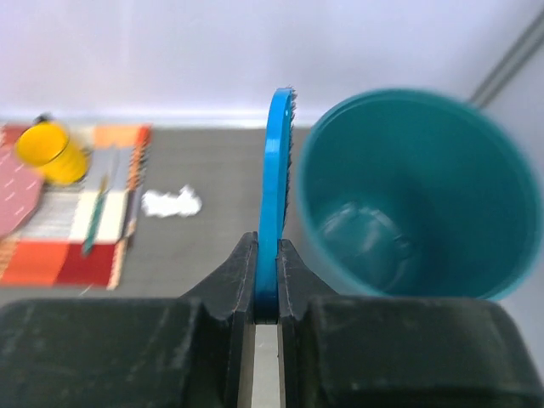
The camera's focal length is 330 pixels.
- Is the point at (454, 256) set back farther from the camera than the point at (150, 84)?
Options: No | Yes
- No
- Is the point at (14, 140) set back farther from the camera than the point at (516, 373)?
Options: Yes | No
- Yes
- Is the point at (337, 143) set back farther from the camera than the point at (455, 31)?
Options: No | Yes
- No
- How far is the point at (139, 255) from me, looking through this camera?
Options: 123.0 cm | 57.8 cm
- 57.8 cm
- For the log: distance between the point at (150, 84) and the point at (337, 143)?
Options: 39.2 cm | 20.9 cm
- 39.2 cm
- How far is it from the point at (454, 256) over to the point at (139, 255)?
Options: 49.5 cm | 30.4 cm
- 49.5 cm
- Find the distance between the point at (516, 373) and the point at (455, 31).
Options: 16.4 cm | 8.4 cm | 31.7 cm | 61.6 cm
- 61.6 cm
